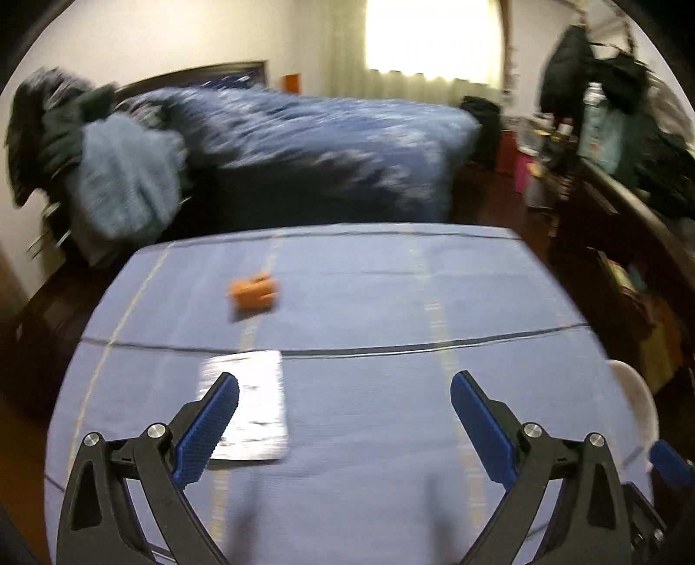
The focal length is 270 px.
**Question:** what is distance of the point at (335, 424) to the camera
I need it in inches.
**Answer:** 6.3 in

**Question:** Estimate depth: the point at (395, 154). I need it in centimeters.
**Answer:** 43.3 cm

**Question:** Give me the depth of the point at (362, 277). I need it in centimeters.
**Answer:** 26.1 cm

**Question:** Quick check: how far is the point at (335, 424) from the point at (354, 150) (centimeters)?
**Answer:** 46.1 cm

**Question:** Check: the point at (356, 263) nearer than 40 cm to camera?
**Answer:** yes

